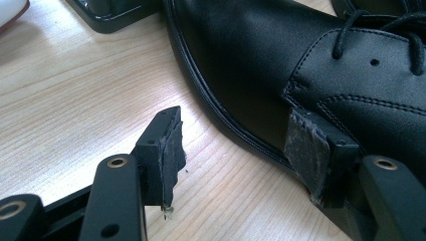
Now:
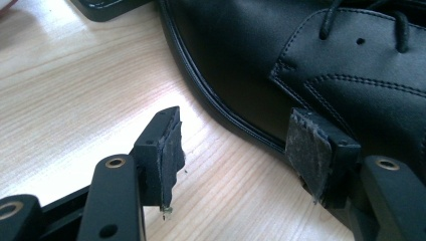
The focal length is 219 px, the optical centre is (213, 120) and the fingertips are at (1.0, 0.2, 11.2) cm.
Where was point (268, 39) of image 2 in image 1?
[280, 56]
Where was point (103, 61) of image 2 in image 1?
[110, 74]
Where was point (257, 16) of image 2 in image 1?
[268, 32]
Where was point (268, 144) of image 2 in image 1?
[278, 159]
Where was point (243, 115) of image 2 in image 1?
[252, 131]
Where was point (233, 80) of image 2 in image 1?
[243, 96]
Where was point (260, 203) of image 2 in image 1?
[270, 216]
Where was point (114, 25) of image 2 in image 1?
[120, 37]
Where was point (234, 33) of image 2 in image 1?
[245, 49]
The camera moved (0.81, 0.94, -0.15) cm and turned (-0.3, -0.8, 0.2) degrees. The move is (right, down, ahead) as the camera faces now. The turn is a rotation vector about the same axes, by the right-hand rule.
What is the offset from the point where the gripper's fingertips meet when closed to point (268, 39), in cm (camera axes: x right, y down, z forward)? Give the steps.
Match in image 1: (280, 56)
Lens distortion: small
With the camera's turn undone = (280, 56) rotated by (0.3, 0.8, -0.2) degrees = (283, 54)
Parallax in x = 283 - 268 = 15 px
Pixels from centre = 283 - 213 = 70 px
Depth = (focal length * move right - pixels from centre * move ahead) / parallax = (219 * 0.81 - 70 * (-0.15)) / 15 = (177.39 - (-10.5)) / 15 = 187.89 / 15 = 12.5 cm
Right of the camera = (x - centre x) * depth / focal length = (268 - 213) * 12.5 / 219 = 3.1 cm
Down from the camera = (y - centre y) * depth / focal length = (39 - 120) * 12.5 / 219 = -4.6 cm
From the fingertips = (right, down, depth) - fingertips = (3.1, -4.6, 12.5) - (1.0, 0.2, 11.2) = (2.1, -4.8, 1.3) cm
If I closed now, would that point be between the fingertips? no
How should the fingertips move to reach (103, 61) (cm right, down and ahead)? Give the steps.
Match in image 1: (110, 74)
Lens distortion: small
With the camera's turn undone = (110, 74) rotated by (0.3, 0.8, -0.2) degrees = (113, 73)
Parallax in y = 73 - 61 = 12 px
Pixels from centre = 73 - 120 = -47 px
Depth = (focal length * move down - pixels from centre * move ahead) / parallax = (219 * 0.94 - (-47) * (-0.15)) / 12 = (205.86 - 7.05) / 12 = 198.81 / 12 = 16.6 cm
Right of the camera = (x - centre x) * depth / focal length = (103 - 213) * 16.6 / 219 = -8.3 cm
Down from the camera = (y - centre y) * depth / focal length = (61 - 120) * 16.6 / 219 = -4.5 cm
From the fingertips = (right, down, depth) - fingertips = (-8.3, -4.5, 16.6) - (1.0, 0.2, 11.2) = (-9.3, -4.7, 5.4) cm
If I closed now, would that point be between the fingertips? no
